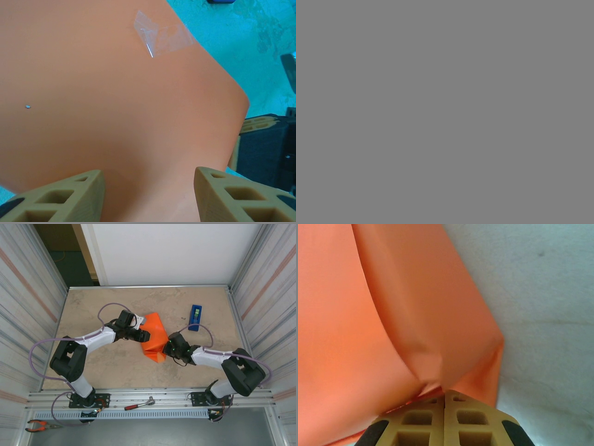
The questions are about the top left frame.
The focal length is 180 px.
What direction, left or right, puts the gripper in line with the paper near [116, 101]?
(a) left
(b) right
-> a
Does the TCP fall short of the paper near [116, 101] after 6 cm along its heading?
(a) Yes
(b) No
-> b
